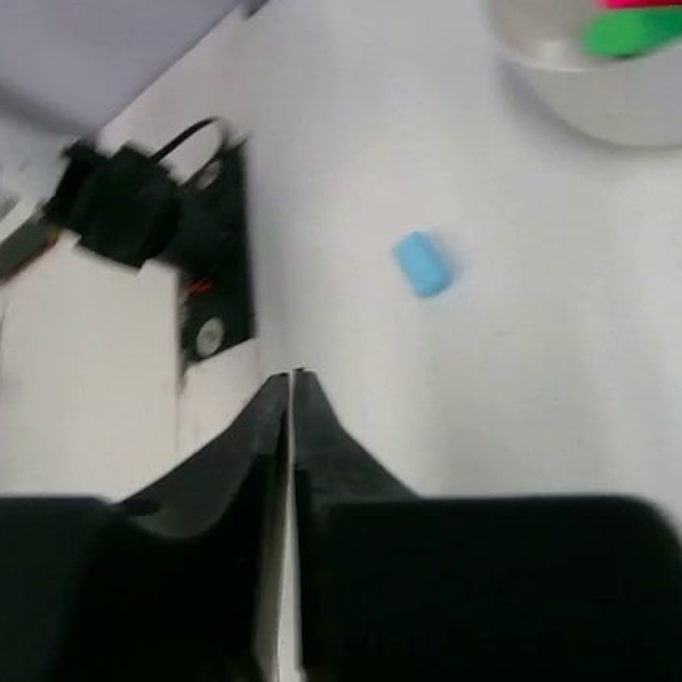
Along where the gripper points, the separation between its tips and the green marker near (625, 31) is 15 centimeters.
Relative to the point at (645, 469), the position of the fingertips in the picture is higher.
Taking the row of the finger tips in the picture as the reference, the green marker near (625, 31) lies above it.
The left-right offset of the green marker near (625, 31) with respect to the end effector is 12 centimeters to the right.
